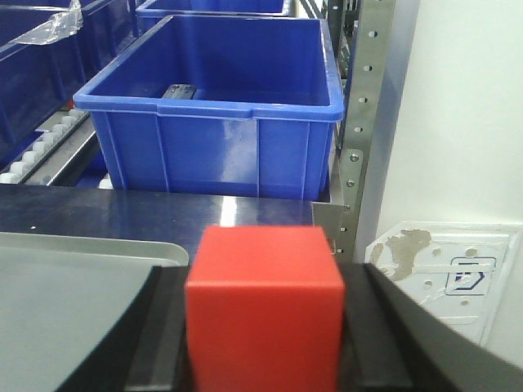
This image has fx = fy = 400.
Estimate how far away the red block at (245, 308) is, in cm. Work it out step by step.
Real size ≈ 3.1 cm
Opposite edges: (185, 308), (343, 308)
Size in pixels = 343 − 185 = 158 px
Depth = focal length × real size ÷ size in pixels = 400 × 3.1 ÷ 158 = 7.8 cm
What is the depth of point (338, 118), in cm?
50.6
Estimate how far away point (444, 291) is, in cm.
88.5
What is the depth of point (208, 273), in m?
0.083
